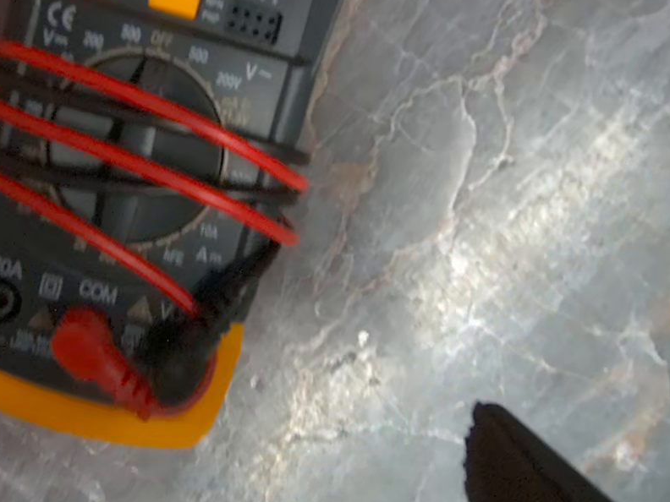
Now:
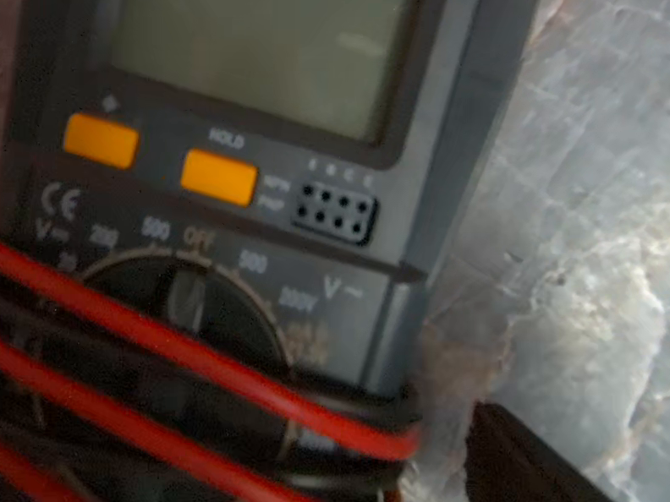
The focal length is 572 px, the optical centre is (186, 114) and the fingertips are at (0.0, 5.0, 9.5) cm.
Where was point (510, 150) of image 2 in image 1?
[380, 17]
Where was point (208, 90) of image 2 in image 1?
out of view
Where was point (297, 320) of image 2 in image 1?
[228, 95]
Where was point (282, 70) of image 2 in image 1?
out of view
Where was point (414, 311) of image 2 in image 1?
[305, 88]
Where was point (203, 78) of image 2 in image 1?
out of view
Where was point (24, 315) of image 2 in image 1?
[41, 92]
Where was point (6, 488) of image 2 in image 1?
[21, 225]
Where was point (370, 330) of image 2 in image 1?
[277, 100]
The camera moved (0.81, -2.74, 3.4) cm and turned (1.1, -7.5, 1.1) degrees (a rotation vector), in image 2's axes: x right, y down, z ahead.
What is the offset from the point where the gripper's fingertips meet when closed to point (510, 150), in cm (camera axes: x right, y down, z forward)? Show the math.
Match in image 1: (380, 17)
Lens distortion: small
With the camera's turn undone = (380, 17) rotated by (-1.1, 7.5, -1.1) degrees = (465, 19)
Shift in y = 19 - 150 = -131 px
Pixels from centre = 19 - 114 = -95 px
Depth = (focal length * move down - pixels from centre * move ahead) / shift = (572 * (-2.74) - (-95) * 3.4) / (-131) = (-1567.28 - (-323)) / (-131) = -1244.28 / (-131) = 9.5 cm
Right of the camera = (x - centre x) * depth / focal length = (510 - 186) * 9.5 / 572 = 5.4 cm
Down from the camera = (y - centre y) * depth / focal length = (150 - 114) * 9.5 / 572 = 0.6 cm
From the fingertips = (right, down, depth) - fingertips = (5.4, 0.6, 9.5) - (0.0, 5.0, 9.5) = (5.4, -4.4, 0.0) cm
Between the fingers? no
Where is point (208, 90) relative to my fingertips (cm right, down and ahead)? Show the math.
Match in image 1: out of view, so can't triangulate
Depth ≈ 8.0 cm
Right of the camera = (x - centre x) * depth / focal length = (208 - 186) * 8.0 / 572 = 0.3 cm
Down from the camera = (y - centre y) * depth / focal length = (90 - 114) * 8.0 / 572 = -0.3 cm
From the fingertips = (right, down, depth) - fingertips = (0.3, -0.3, 8.0) - (0.0, 5.0, 9.5) = (0.3, -5.3, -1.5) cm
Between the fingers? no
